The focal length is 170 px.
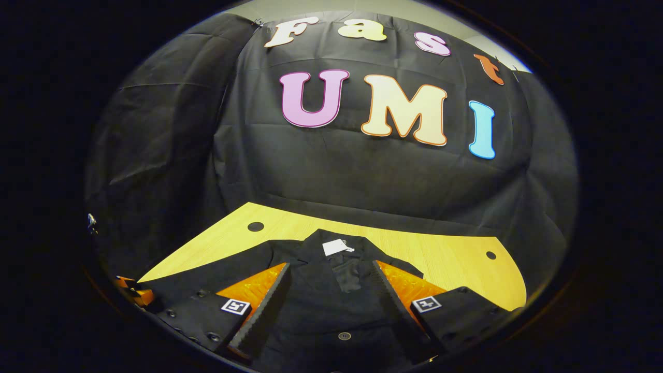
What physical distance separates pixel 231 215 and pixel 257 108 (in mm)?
560

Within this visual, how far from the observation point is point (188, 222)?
2.131 ft

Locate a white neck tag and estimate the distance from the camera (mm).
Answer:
(334, 247), 440 mm

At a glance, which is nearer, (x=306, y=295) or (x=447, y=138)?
(x=306, y=295)

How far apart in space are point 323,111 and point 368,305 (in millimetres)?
723

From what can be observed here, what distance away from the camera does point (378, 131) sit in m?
0.583

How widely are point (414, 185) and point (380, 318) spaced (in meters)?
0.587

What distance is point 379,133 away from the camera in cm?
58.6

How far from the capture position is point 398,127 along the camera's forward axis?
555mm

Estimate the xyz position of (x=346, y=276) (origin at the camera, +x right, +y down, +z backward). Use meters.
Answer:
(0.040, 0.185, -0.343)

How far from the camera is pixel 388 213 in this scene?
72.7 centimetres

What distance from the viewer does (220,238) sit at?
419mm

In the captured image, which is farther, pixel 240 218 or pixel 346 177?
pixel 346 177

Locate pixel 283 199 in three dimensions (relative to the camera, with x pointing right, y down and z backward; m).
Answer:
(-0.220, -0.021, -0.814)

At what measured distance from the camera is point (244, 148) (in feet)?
2.424

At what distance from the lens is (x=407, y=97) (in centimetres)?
48.8

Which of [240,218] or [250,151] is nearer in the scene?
[240,218]

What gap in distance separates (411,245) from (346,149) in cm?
46.3
